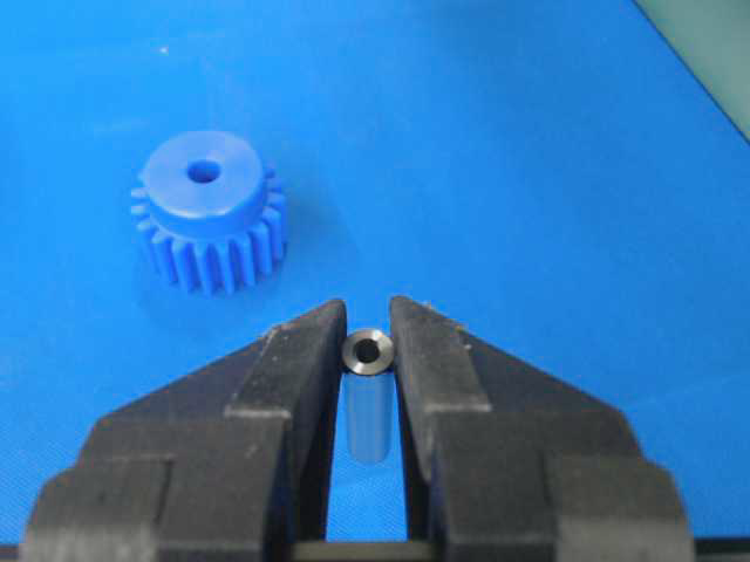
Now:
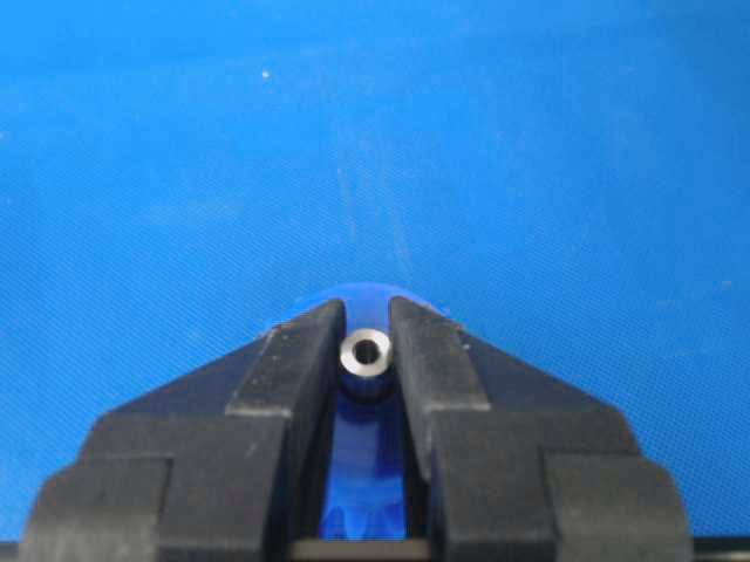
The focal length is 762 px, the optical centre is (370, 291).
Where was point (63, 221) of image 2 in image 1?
[39, 138]
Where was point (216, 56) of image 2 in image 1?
[137, 48]
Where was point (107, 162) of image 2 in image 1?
[66, 107]
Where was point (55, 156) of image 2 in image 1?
[33, 105]
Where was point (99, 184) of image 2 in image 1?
[61, 119]
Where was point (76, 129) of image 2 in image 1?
[47, 90]
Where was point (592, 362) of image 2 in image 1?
[356, 199]
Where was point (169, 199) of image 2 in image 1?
[105, 125]
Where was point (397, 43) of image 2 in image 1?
[254, 38]
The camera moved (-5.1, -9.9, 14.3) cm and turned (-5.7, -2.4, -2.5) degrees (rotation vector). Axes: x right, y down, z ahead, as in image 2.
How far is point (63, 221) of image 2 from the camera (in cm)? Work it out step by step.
Match in image 1: (39, 138)
Lens distortion: small
Corrected for the turn = (39, 138) rotated by (5.7, 2.4, 2.5) degrees = (77, 47)
Disparity in y = 47 - 221 = -174 px
Pixels from centre = 47 - 291 = -244 px
Depth = (focal length * move down - pixels from centre * move ahead) / disparity = (762 * (-9.9) - (-244) * 14.3) / (-174) = (-7543.8 - (-3489.2)) / (-174) = -4054.6 / (-174) = 23.3 cm
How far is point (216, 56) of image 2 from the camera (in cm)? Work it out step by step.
Match in image 1: (137, 48)
Lens distortion: small
Corrected for the turn = (137, 48) rotated by (5.7, 2.4, 2.5) degrees = (176, -45)
Disparity in y = -45 - 56 = -101 px
Pixels from centre = -45 - 291 = -336 px
Depth = (focal length * move down - pixels from centre * move ahead) / disparity = (762 * (-9.9) - (-336) * 14.3) / (-101) = (-7543.8 - (-4804.8)) / (-101) = -2739 / (-101) = 27.1 cm
